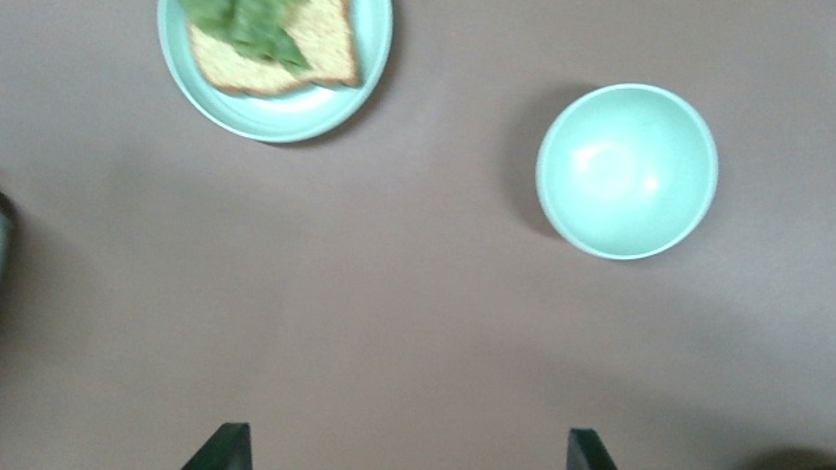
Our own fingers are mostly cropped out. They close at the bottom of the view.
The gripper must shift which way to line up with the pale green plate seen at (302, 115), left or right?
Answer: left
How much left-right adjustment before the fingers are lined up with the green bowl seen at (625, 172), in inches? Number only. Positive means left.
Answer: -6.5
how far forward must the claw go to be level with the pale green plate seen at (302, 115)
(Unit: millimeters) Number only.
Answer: 325
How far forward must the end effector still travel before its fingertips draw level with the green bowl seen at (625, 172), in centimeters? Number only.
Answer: 30.6
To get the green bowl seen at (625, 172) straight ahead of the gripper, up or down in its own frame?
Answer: up
